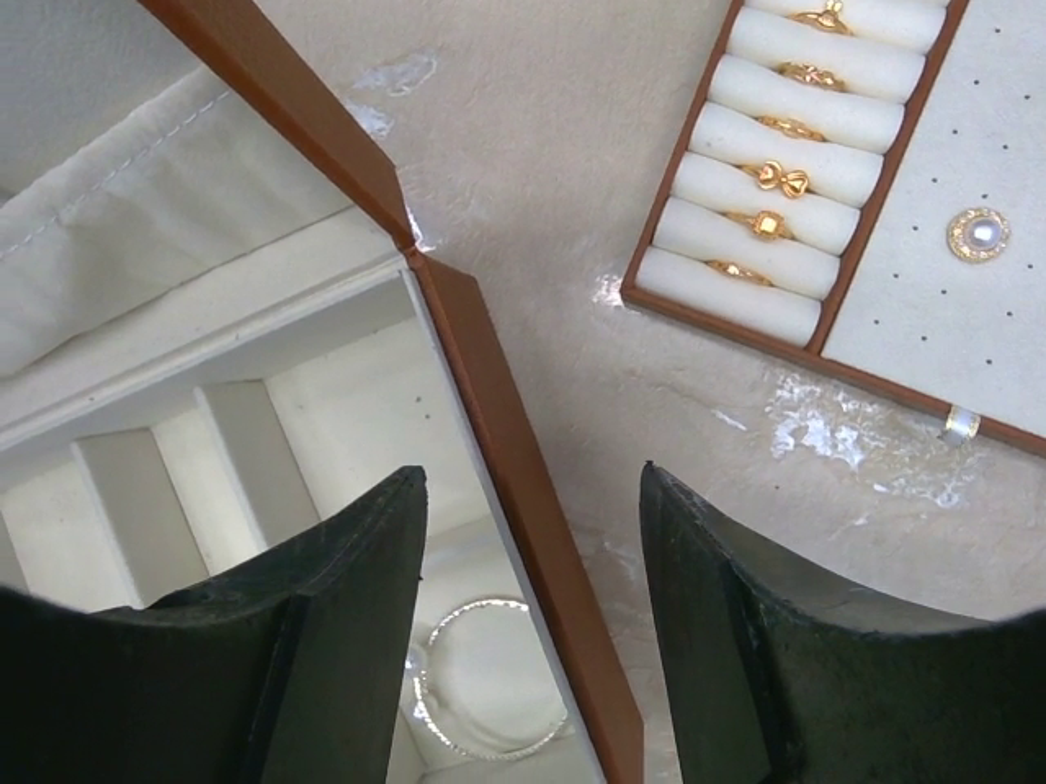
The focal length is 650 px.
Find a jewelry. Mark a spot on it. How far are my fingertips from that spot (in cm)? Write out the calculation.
Where the fingertips would meet: at (529, 479), depth ~ 14.9 cm
Jewelry: at (978, 232), depth ~ 18.1 cm
Forward = object depth - fingertip depth = 18.1 - 14.9 = 3.2 cm
Right of the fingertips ~ 12.8 cm
Down from the fingertips ~ -6.6 cm
Straight-line distance = sqrt(forward**2 + right**2 + down**2) = sqrt(3.2**2 + 12.8**2 + (-6.6)**2) = 14.8 cm
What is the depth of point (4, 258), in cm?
15.1
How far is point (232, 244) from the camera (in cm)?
17.4
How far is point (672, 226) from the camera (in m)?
0.198
